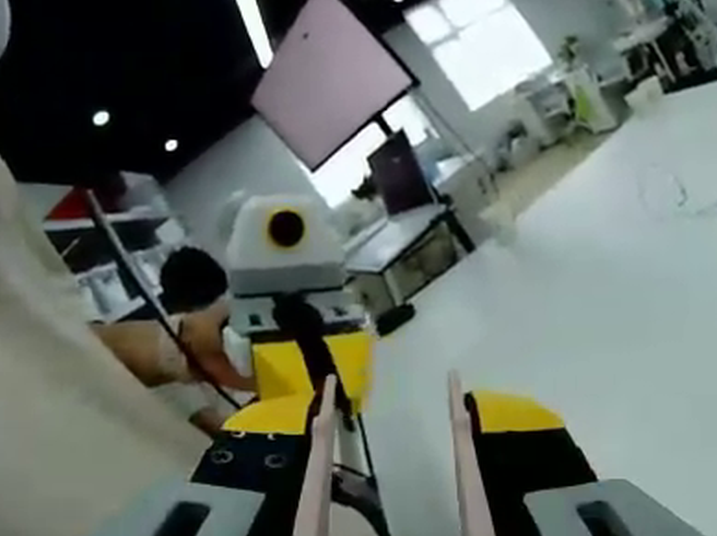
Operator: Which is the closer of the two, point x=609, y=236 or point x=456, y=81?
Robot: point x=609, y=236
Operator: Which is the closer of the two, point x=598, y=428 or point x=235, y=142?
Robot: point x=598, y=428
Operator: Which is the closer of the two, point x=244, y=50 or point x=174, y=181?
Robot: point x=244, y=50
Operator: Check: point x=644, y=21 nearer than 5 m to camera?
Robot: yes
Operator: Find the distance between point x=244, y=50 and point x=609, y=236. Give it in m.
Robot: 4.09 m
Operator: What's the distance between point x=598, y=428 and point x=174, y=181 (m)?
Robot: 5.29 m
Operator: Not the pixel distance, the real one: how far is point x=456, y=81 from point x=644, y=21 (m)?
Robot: 2.60 m
